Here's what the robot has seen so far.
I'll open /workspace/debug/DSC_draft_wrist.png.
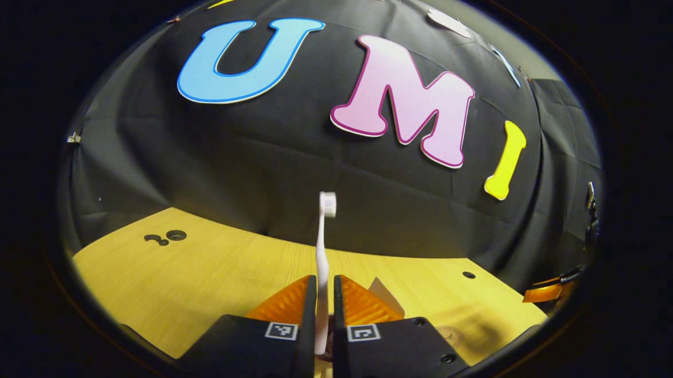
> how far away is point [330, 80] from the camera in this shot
298 millimeters
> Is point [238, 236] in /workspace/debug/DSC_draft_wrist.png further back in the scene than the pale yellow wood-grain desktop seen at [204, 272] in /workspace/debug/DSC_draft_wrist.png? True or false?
true
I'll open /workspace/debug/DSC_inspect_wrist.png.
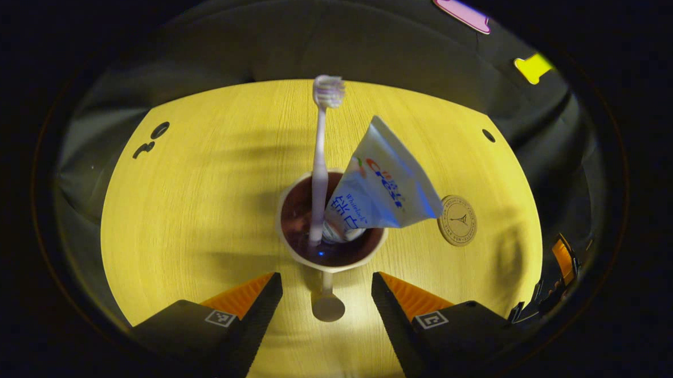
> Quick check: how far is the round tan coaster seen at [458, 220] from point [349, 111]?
288 millimeters
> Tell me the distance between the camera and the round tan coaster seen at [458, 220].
243 millimeters
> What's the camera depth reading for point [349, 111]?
314 millimeters
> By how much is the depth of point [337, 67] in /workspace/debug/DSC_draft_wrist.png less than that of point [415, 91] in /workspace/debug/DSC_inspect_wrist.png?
90 millimeters
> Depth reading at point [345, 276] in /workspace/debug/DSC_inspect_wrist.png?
189 millimeters
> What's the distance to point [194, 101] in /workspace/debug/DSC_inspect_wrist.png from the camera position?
285 millimeters
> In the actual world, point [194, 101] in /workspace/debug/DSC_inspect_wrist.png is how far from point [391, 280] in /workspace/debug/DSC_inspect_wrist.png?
520 millimeters
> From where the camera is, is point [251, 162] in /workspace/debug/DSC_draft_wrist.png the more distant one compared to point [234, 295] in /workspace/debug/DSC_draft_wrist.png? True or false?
true
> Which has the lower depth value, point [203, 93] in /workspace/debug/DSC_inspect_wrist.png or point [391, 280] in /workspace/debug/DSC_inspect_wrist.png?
point [391, 280] in /workspace/debug/DSC_inspect_wrist.png
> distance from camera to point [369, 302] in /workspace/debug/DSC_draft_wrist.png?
88 millimeters
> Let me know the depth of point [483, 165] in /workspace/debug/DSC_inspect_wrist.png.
318 millimeters
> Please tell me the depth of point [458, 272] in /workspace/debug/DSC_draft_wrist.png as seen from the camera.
422 millimeters
